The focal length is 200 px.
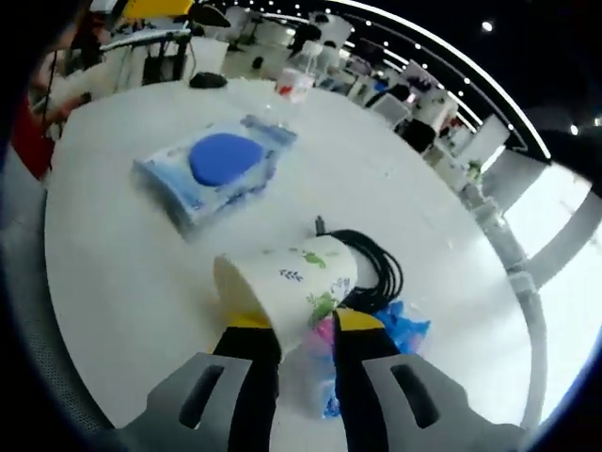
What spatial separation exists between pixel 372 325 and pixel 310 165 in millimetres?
260

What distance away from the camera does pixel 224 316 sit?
0.129m

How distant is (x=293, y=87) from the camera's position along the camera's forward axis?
0.277 m

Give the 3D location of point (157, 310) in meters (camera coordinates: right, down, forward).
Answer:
(-0.108, 0.065, 0.106)

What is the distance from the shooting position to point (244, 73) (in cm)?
294.1

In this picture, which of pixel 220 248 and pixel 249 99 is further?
pixel 249 99

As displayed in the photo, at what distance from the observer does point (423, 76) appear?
2.001 m

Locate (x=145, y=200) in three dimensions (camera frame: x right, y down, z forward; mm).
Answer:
(-157, -22, 149)

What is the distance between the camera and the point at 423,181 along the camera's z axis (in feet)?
1.854

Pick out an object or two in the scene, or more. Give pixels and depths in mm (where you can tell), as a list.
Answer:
- small water bottle (292, 83)
- blue wipes pack (212, 165): 202 mm
- white table (122, 273)
- coiled black cable (376, 264)
- paper cup (282, 282): 92 mm

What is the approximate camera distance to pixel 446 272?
305 mm

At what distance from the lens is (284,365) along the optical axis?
0.124 m

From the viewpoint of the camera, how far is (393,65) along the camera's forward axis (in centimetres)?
337.8

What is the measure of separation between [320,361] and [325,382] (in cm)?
2.1

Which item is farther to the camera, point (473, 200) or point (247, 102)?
point (473, 200)

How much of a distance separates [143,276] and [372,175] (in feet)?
1.314

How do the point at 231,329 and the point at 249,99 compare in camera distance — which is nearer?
the point at 231,329

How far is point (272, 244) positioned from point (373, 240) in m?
0.144
